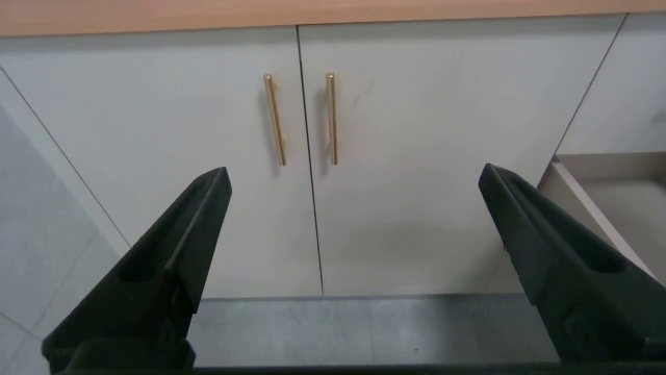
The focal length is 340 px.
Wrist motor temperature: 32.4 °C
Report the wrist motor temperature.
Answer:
The wrist motor temperature is 32.4 °C.
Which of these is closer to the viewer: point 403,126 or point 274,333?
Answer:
point 403,126
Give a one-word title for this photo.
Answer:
Cabinet
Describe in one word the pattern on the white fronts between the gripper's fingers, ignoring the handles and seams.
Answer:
Plain
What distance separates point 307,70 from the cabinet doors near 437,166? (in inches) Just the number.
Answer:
10.2
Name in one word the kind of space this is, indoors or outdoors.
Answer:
Indoors
